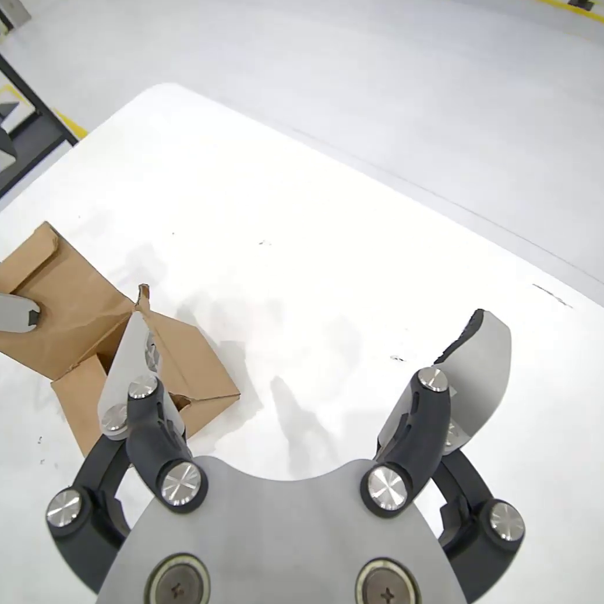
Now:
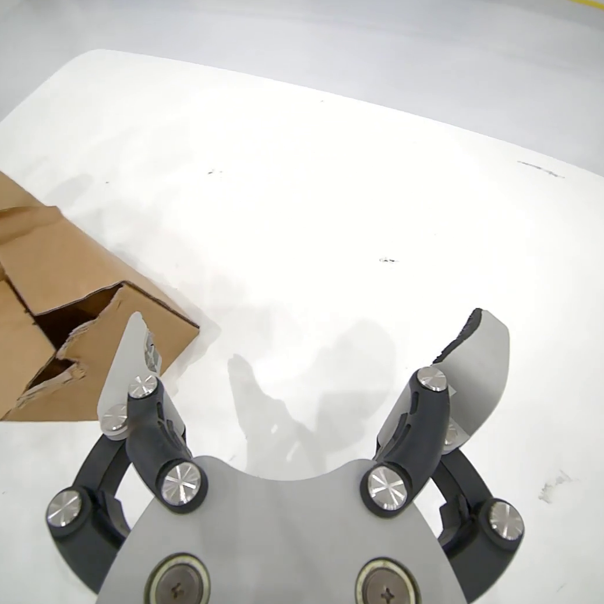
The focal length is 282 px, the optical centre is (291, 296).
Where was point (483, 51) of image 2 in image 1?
[543, 84]
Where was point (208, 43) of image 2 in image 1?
[266, 43]
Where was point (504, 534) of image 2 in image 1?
on the gripper
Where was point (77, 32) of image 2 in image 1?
[141, 15]
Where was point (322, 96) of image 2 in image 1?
[367, 182]
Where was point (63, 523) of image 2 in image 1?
on the gripper
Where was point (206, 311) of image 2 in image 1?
[243, 373]
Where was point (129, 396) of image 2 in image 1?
on the gripper
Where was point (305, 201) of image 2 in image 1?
[337, 288]
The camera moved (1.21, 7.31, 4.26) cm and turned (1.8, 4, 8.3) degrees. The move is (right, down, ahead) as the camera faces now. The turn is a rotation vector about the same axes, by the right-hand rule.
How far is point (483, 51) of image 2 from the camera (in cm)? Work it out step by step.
In image 1: (543, 84)
Lens distortion: too large to triangulate
Depth by eye ~ 116.6 cm
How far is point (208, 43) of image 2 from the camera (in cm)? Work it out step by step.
In image 1: (266, 43)
Lens distortion: too large to triangulate
Depth by eye ~ 150.7 cm
